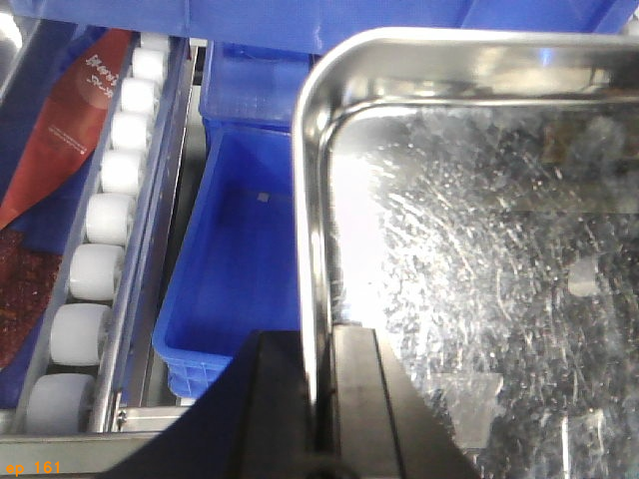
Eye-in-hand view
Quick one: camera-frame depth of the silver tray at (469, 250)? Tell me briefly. 0.153 m.
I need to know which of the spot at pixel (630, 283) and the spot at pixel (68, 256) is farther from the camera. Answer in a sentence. That would be the spot at pixel (68, 256).
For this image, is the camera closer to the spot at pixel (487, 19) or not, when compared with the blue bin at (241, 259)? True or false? true
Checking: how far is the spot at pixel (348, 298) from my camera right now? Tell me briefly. Approximately 0.143 m.
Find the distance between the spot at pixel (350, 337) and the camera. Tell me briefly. Approximately 0.105 m.
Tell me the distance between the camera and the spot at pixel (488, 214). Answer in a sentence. The spot at pixel (488, 214) sits about 0.157 m away.
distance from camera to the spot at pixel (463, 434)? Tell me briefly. 0.139 m from the camera.
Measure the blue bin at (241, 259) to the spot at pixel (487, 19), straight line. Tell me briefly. Around 0.577 m, point to point.
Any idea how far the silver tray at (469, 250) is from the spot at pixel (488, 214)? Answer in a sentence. It comes to 0.014 m.
